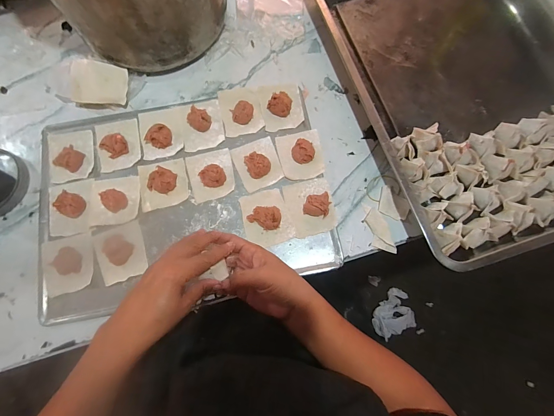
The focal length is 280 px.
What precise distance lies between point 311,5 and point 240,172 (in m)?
0.38

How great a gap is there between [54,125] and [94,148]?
92 mm

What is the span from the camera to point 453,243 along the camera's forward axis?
1.352ft

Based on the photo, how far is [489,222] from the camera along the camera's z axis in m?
0.42

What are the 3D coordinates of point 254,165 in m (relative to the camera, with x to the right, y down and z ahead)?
(-0.035, -0.067, 0.452)

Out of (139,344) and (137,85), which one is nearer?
(139,344)

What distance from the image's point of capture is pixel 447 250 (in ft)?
1.36

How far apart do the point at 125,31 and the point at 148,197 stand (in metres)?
0.26

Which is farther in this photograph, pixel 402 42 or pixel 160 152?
pixel 402 42

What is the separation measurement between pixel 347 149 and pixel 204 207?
25.9 centimetres

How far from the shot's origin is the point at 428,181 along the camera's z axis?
43.0cm

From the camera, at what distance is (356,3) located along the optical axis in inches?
22.58

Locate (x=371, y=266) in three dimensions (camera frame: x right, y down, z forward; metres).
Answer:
(0.361, 0.223, 1.081)

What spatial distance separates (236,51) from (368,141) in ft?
0.98

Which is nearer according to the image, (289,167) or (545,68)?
(289,167)

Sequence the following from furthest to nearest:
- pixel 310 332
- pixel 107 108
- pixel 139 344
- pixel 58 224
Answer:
1. pixel 107 108
2. pixel 58 224
3. pixel 310 332
4. pixel 139 344

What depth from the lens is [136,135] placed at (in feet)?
1.59

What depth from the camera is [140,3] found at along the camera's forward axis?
1.354ft

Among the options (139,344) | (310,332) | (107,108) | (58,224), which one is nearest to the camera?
(139,344)

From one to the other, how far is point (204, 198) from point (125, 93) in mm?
244

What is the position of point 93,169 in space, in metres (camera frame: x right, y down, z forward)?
(-0.306, -0.064, 0.470)

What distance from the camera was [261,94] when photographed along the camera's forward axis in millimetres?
505

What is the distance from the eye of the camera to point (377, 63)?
533 millimetres
